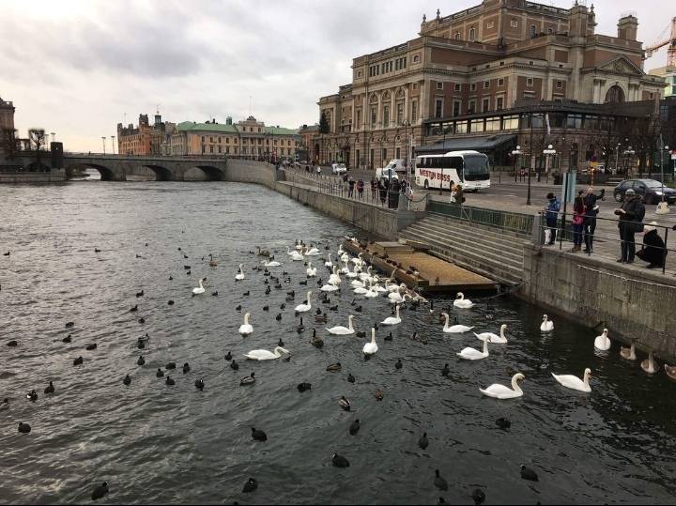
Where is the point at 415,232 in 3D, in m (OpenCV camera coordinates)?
(4.64, -1.24, 32.53)

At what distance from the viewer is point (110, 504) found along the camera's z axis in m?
9.16

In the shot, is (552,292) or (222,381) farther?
(552,292)

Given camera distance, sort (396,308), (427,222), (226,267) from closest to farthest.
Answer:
(396,308), (226,267), (427,222)

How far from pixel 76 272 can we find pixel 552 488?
23.4 m

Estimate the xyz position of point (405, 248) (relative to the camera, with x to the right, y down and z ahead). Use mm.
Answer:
(3532, -247, 28578)

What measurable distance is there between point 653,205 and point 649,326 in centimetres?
2260

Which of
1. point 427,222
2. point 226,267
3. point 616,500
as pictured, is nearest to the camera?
point 616,500

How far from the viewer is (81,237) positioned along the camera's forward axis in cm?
3684

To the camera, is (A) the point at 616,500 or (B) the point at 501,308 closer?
(A) the point at 616,500

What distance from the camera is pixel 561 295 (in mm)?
18438

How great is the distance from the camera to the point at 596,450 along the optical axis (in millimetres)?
10797

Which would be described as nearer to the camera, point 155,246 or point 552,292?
point 552,292

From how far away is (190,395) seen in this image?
12977 mm

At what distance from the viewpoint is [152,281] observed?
24531 millimetres

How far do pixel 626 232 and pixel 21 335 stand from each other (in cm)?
1862

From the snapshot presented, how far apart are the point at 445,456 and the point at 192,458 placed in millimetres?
4880

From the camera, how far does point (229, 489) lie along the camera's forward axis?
951cm

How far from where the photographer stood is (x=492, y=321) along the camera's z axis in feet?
60.3

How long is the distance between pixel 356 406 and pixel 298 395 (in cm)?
148

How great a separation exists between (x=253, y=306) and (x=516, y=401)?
35.1ft

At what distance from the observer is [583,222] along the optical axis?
1855 centimetres

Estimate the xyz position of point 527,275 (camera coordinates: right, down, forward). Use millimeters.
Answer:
(7178, 855, 20609)
